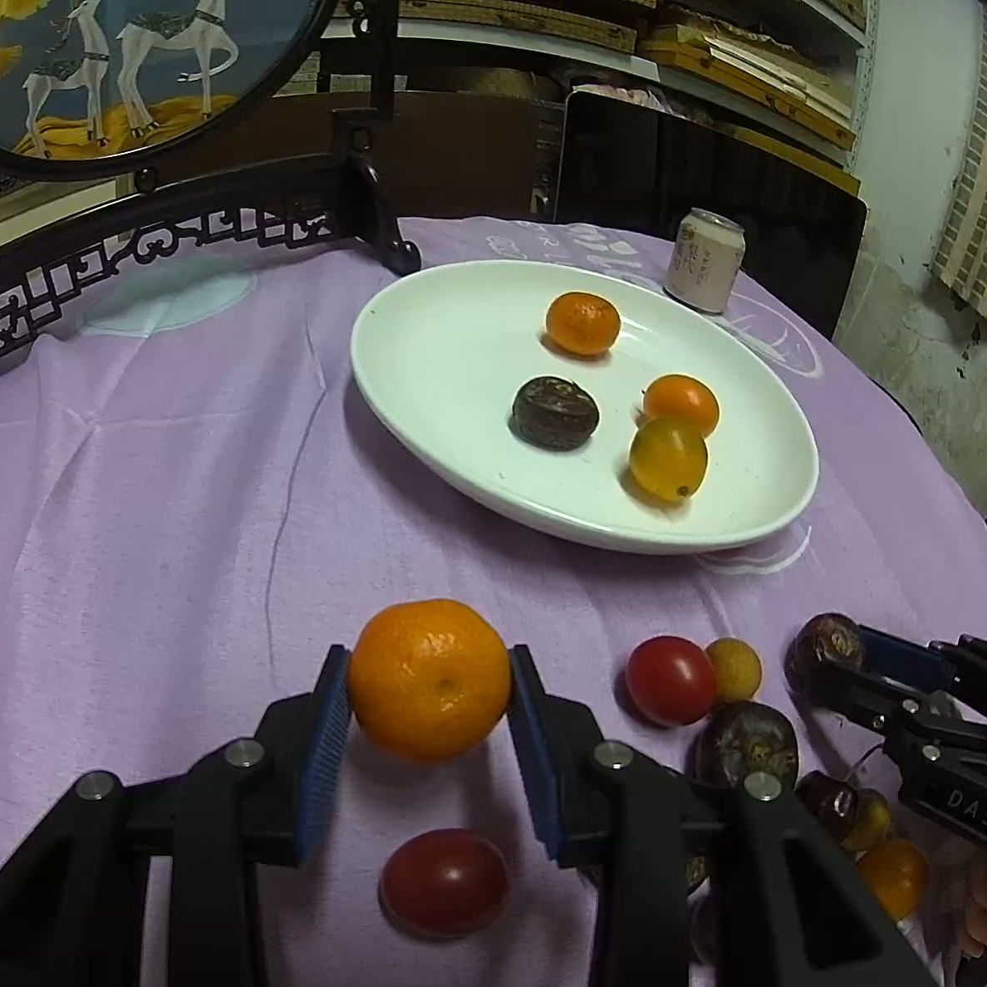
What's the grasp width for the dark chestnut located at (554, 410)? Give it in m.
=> 0.040
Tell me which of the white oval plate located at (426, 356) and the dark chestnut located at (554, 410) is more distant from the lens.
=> white oval plate
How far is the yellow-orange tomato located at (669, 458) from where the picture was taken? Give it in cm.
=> 19.4
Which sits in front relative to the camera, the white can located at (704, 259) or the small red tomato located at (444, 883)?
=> small red tomato
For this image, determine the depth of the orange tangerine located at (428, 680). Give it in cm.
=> 10.1
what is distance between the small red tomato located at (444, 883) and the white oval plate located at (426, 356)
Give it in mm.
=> 246
